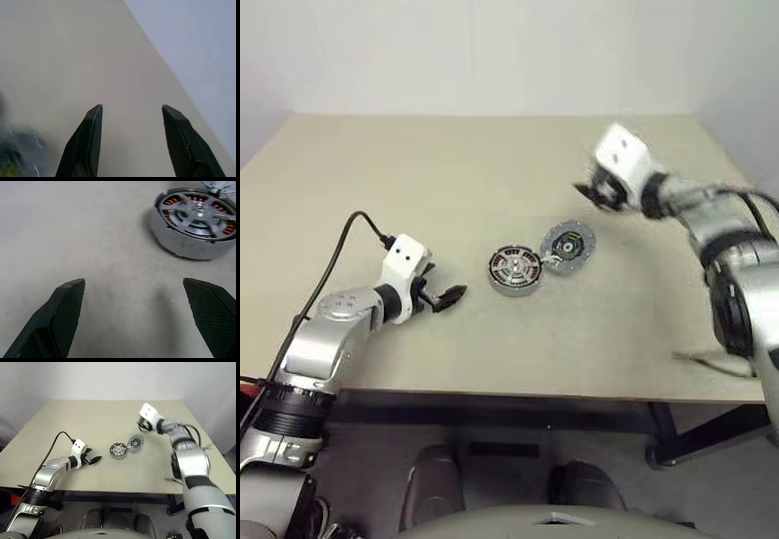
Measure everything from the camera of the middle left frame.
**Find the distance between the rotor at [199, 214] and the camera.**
14.6 centimetres.

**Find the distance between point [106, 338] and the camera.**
10.8 centimetres.

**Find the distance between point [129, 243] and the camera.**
16.8 centimetres.

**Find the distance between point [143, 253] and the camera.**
15.9 centimetres.

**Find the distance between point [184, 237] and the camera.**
13.2 centimetres.

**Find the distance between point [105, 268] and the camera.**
14.7 centimetres.

